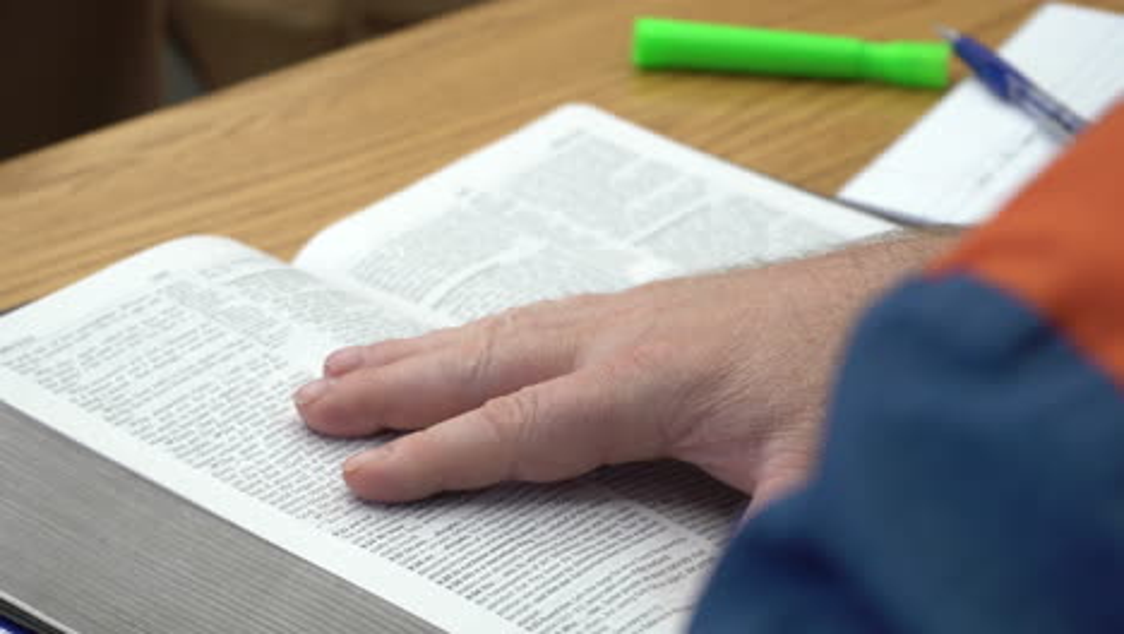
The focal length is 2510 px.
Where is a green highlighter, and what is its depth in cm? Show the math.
Location: (786, 54)
Endpoints: (632, 42), (947, 66)
Apparent size = √((947 - 632)² + (66 - 42)²) = 316 px
True size ≈ 12.1 cm
Distance = focal length × true size / apparent size = 2510 × 12.1 / 316 = 96.1 cm
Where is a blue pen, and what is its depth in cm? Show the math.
Location: (1014, 87)
Endpoints: (940, 30), (1077, 133)
Apparent size = √((1077 - 940)² + (133 - 30)²) = 171 px
True size ≈ 6.4 cm
Distance = focal length × true size / apparent size = 2510 × 6.4 / 171 = 93.9 cm
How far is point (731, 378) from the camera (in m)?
0.707
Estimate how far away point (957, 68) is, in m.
0.975
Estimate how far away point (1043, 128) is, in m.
0.928
